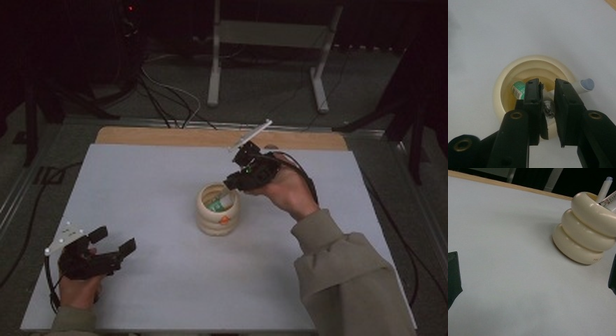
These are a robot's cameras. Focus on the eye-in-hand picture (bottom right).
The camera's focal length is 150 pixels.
The distance from the camera to the holder at (588, 234) comes out to 23.6 cm.
The breadth of the holder at (588, 234) is about 9.6 cm.
